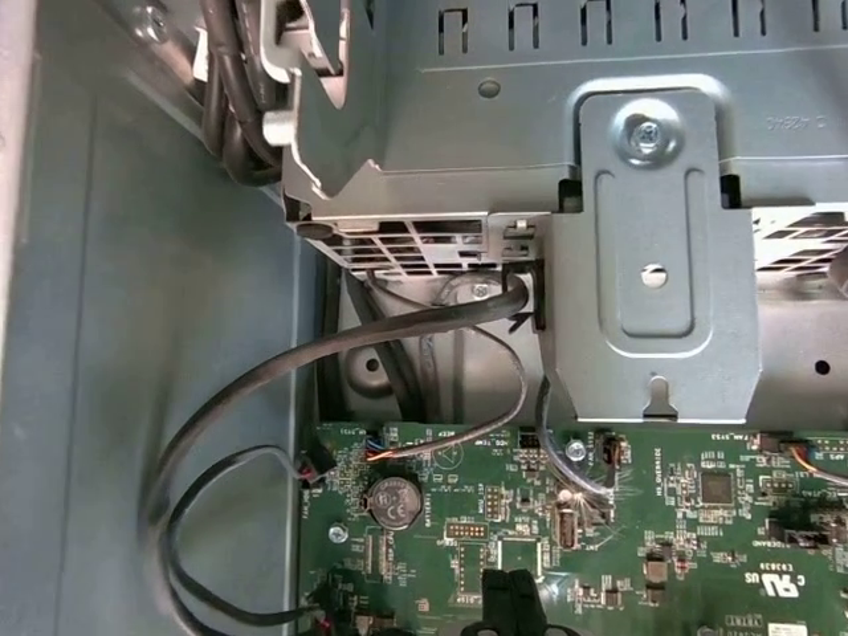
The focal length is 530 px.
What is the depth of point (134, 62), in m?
0.121
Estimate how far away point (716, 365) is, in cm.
12.5
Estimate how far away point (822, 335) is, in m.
0.212
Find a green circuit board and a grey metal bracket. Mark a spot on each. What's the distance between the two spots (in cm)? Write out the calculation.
Green circuit board: pixel (720, 537), depth ≈ 19.6 cm
Grey metal bracket: pixel (652, 337), depth ≈ 12.7 cm
Offset across the image ≈ 9.5 cm
Depth offset = 19.6 − 12.7 = 6.9 cm
Total distance = √(offset across the image² + depth offset²) = √(9.5² + 6.9²) = 11.7 cm
